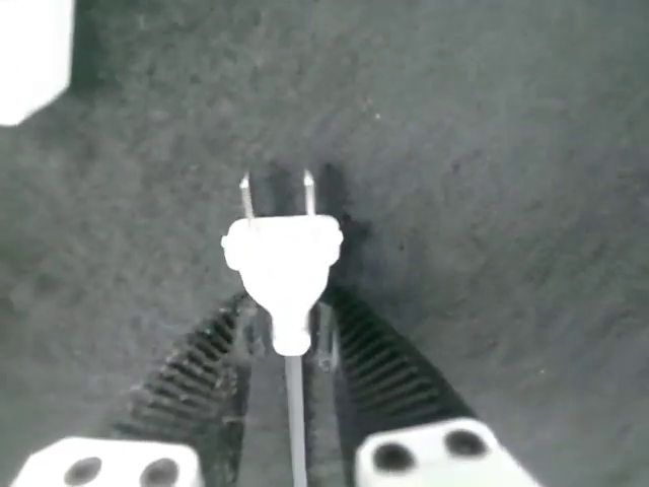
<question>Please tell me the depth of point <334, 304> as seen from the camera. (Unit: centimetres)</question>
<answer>The range from the camera to point <334, 304> is 11.3 centimetres.</answer>
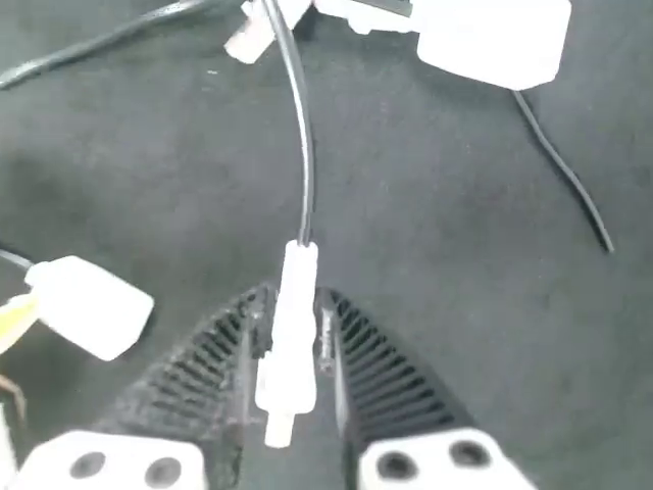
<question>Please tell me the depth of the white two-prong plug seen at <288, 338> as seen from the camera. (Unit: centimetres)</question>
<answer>The range from the camera to the white two-prong plug seen at <288, 338> is 12.1 centimetres.</answer>
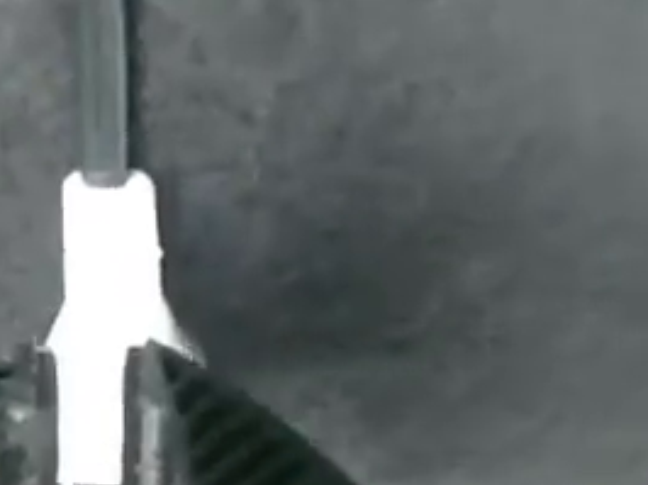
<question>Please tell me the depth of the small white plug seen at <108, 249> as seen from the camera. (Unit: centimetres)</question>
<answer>The range from the camera to the small white plug seen at <108, 249> is 11.8 centimetres.</answer>
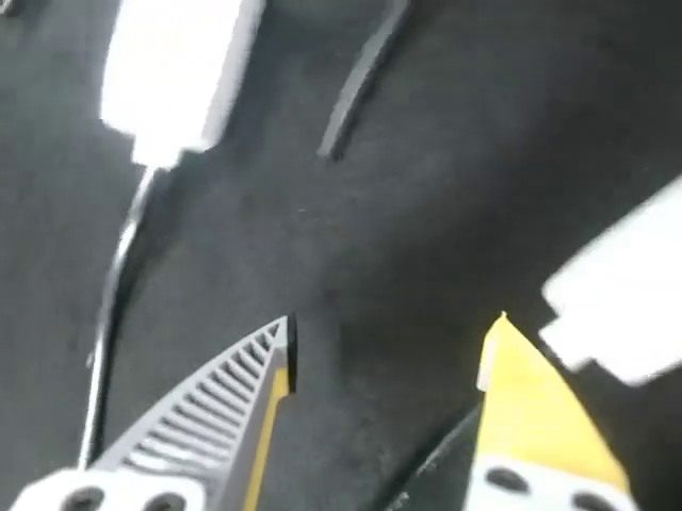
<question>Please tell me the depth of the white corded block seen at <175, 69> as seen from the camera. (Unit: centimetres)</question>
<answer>The range from the camera to the white corded block seen at <175, 69> is 15.3 centimetres.</answer>
